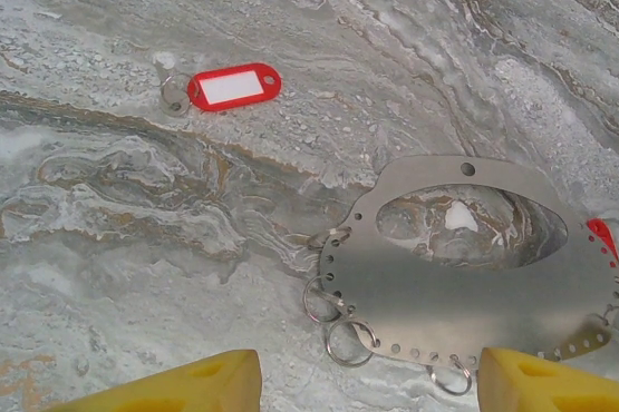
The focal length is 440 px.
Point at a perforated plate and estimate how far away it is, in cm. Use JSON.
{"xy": [429, 312], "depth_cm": 22.3}
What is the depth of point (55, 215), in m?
0.185
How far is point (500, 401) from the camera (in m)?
0.079
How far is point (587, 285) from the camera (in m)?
0.245
